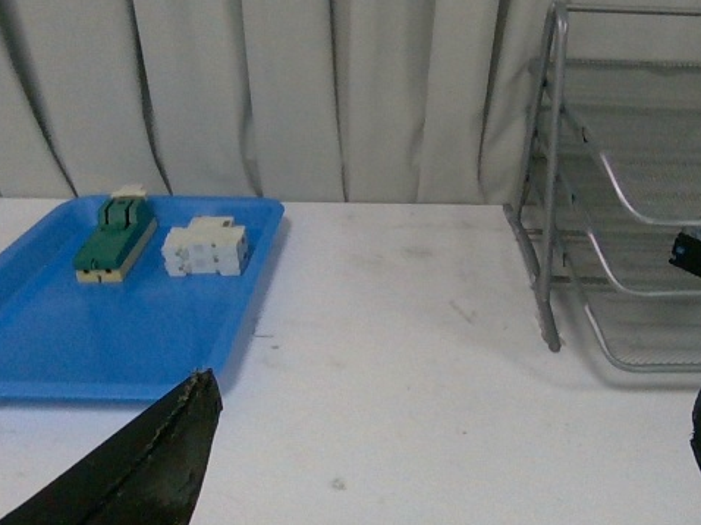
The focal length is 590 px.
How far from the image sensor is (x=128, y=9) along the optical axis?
63.3 cm

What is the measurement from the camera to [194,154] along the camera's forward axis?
0.724 metres

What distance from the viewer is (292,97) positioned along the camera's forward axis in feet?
2.201

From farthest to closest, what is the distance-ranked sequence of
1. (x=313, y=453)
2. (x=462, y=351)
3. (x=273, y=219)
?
(x=273, y=219)
(x=462, y=351)
(x=313, y=453)

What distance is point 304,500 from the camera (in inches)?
15.23

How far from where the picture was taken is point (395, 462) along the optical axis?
412 mm

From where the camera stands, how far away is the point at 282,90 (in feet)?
2.186

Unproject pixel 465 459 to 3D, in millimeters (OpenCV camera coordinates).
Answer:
(82, 140, 411)

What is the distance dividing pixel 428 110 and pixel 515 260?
198 mm

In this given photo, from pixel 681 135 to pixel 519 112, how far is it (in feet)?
0.639

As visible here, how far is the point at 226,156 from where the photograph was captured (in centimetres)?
72.1

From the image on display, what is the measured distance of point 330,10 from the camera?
62.3cm

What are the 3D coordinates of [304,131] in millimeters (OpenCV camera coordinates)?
(-54, -155, 697)

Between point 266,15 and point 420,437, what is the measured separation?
1.489 ft

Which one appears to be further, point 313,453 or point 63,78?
point 63,78

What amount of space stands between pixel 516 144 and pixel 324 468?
0.457 metres

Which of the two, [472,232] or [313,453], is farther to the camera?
[472,232]

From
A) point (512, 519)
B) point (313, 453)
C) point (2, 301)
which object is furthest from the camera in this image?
point (2, 301)

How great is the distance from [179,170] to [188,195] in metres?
0.040

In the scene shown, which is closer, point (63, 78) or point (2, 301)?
point (2, 301)

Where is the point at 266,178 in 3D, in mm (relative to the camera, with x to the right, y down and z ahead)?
(-104, -105, 739)

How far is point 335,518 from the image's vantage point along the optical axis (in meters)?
0.375

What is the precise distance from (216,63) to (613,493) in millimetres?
565
